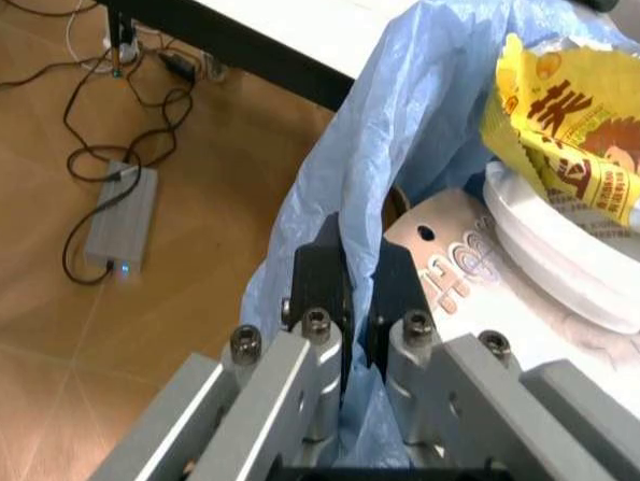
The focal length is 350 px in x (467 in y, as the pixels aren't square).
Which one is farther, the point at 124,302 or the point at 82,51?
the point at 82,51

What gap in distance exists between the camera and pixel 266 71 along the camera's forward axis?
1.048 feet

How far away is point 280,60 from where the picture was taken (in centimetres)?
30.4

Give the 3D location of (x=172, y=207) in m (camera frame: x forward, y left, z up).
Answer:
(1.075, 0.456, 0.078)

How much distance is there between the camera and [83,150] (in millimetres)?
1051

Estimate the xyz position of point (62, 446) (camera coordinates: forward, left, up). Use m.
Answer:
(0.732, 0.544, -0.326)

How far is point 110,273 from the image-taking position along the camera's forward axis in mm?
921

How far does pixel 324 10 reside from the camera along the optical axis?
1.061 feet

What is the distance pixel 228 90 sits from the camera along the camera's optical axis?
1.398m

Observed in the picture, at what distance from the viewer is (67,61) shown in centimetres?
117.8

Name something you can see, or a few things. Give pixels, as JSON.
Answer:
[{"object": "white plate", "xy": [563, 256]}, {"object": "yellow snack wrapper", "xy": [578, 117]}]

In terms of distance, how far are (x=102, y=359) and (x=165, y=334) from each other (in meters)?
0.143

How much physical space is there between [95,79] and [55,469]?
3.063 feet

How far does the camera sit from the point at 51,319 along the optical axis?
0.826 m

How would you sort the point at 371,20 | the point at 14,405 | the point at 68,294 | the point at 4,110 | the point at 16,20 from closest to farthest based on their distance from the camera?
1. the point at 371,20
2. the point at 14,405
3. the point at 68,294
4. the point at 4,110
5. the point at 16,20

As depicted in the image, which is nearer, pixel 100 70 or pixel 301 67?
pixel 301 67

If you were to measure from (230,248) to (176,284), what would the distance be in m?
0.182

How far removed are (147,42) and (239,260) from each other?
808mm
